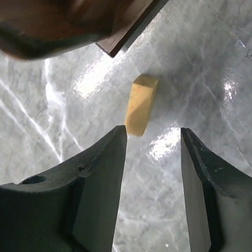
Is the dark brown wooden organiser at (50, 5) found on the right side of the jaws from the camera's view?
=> no
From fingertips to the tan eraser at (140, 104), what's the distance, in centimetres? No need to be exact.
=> The gap is 2cm.
